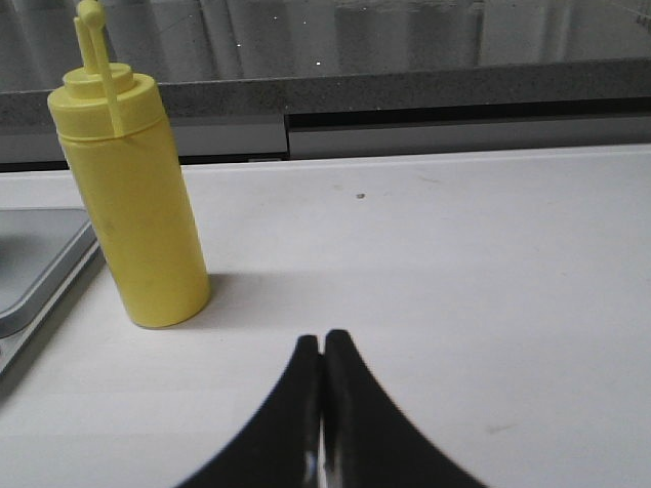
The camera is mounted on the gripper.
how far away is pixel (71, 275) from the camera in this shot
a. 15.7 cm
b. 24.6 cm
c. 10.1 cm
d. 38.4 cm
d. 38.4 cm

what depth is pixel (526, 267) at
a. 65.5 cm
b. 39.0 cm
b. 39.0 cm

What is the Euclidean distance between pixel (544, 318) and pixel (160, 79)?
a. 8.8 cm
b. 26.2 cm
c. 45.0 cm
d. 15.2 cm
c. 45.0 cm

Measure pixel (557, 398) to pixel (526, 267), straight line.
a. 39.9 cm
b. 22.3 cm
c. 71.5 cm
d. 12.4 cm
d. 12.4 cm

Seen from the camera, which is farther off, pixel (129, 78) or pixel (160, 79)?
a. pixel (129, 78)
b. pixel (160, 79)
b. pixel (160, 79)

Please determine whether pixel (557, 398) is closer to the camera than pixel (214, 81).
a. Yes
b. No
a. Yes

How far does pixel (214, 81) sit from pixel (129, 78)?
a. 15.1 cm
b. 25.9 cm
b. 25.9 cm

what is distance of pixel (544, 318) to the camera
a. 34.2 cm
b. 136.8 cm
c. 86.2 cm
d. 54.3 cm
a. 34.2 cm

